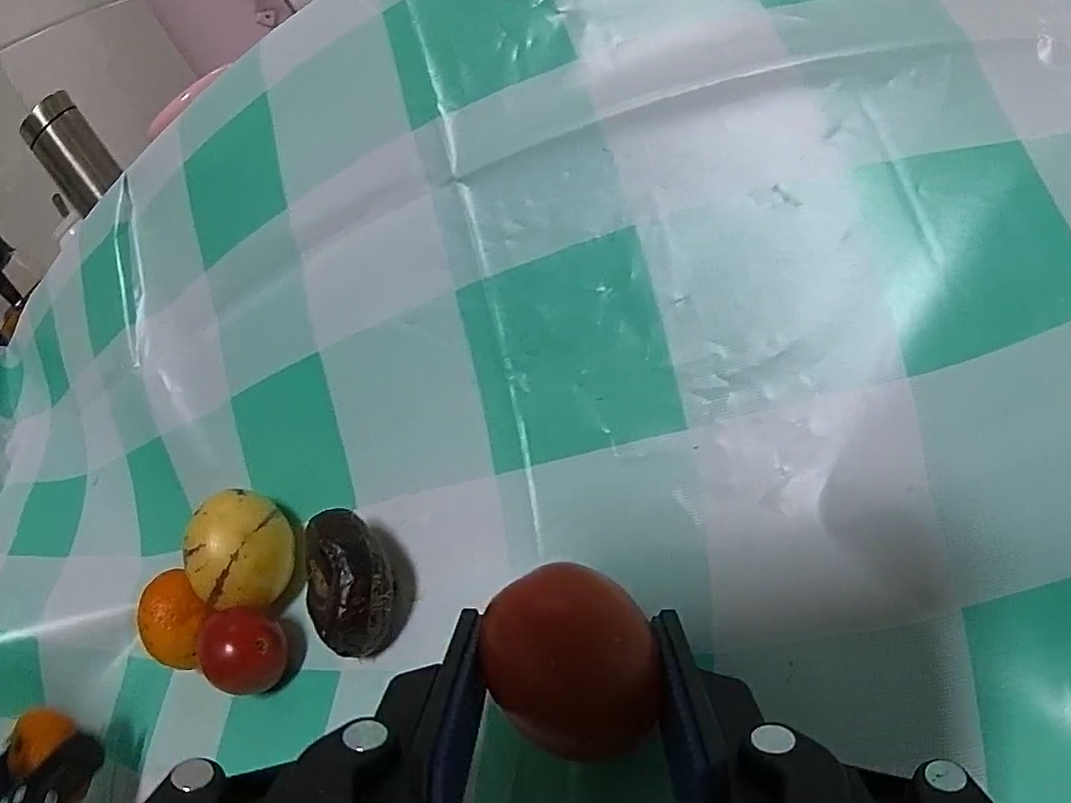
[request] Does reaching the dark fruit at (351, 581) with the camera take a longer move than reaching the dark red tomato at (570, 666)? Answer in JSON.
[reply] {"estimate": "yes"}
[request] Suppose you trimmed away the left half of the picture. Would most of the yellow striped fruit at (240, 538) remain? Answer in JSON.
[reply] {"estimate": "no"}
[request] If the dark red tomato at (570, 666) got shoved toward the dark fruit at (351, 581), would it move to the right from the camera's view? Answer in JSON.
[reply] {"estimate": "no"}
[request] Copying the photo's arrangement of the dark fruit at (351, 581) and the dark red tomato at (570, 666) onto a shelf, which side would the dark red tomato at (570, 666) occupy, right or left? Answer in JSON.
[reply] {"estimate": "right"}
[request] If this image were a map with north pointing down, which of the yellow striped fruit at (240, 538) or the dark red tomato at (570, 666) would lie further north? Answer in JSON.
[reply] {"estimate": "the dark red tomato"}
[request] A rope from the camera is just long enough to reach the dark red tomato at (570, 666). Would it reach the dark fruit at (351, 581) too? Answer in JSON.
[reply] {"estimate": "no"}
